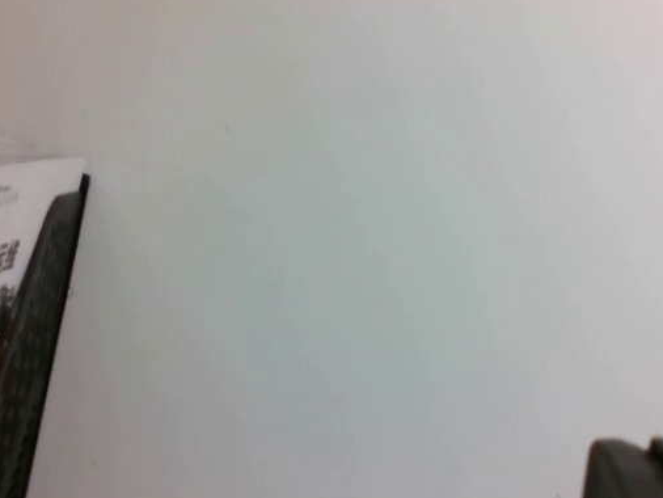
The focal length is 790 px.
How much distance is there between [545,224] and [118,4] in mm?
316

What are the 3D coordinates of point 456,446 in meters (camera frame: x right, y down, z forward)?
(0.087, 0.138, 0.551)

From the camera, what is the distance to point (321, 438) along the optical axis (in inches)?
21.87

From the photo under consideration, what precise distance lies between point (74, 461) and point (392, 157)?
31.4cm

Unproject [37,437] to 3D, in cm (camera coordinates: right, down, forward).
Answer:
(-20.9, 13.4, 56.0)

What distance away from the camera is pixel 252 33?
523 mm

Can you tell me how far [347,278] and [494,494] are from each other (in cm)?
18.6

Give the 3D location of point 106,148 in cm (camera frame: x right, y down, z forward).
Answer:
(-15.2, -6.8, 53.8)

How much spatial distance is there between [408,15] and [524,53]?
0.256ft

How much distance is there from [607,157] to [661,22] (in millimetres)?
88

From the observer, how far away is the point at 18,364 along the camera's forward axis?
1.578 ft

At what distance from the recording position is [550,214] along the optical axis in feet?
1.725

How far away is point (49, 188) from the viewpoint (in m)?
0.457

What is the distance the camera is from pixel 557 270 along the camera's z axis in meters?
0.531

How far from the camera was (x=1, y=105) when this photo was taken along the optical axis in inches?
21.17

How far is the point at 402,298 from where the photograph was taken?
1.766 ft

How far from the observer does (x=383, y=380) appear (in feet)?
1.795

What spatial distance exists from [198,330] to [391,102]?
0.204 metres
